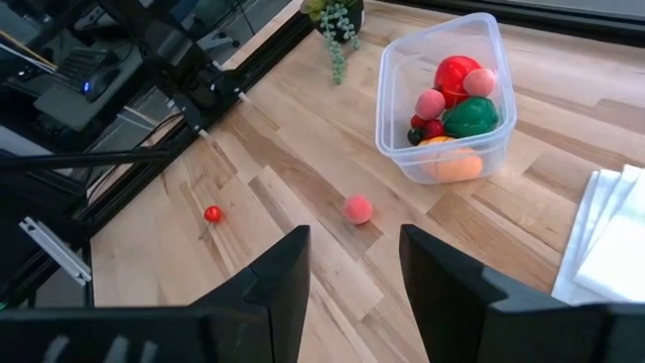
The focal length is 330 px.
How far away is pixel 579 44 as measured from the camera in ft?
1.222

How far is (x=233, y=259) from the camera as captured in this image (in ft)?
1.447

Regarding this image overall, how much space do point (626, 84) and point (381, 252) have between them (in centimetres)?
29.6

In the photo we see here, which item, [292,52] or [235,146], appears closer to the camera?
[235,146]

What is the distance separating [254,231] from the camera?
1.477 feet

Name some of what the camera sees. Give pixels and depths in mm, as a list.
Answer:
- tupperware (397, 120): 374 mm

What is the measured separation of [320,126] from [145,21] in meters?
0.334

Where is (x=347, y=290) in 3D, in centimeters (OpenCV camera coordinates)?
(1.9, 11.4, 34.3)

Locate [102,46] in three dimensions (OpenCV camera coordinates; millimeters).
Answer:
(-765, -455, 1096)

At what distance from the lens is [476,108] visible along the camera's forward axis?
0.332 meters

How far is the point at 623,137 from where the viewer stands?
299 mm

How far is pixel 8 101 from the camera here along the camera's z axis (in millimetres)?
2945

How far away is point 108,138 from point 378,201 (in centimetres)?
318.1

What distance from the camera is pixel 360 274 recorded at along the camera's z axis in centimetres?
34.6

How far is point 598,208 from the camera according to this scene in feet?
0.901

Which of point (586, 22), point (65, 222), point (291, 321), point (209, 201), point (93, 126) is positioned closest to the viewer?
point (291, 321)

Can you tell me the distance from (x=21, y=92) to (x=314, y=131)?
12.481 ft

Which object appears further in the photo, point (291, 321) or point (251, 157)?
point (251, 157)
